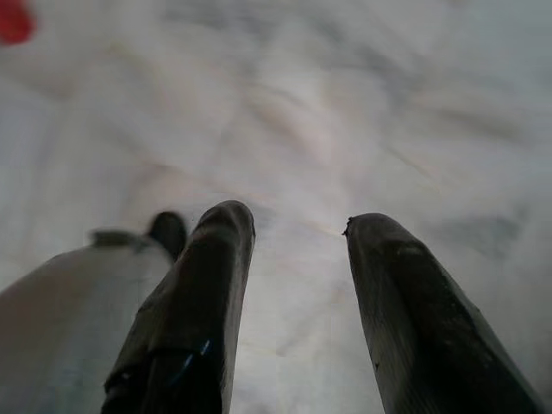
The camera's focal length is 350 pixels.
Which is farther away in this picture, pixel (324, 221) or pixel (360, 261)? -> pixel (324, 221)
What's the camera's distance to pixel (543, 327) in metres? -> roughly 0.795 m
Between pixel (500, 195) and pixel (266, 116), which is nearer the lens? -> pixel (266, 116)
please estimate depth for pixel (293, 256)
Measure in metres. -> roughly 0.649 m
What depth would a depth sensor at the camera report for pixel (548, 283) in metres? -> roughly 0.785 m
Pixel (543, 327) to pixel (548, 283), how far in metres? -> roughly 0.103 m
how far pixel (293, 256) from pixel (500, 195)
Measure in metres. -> roughly 0.476 m
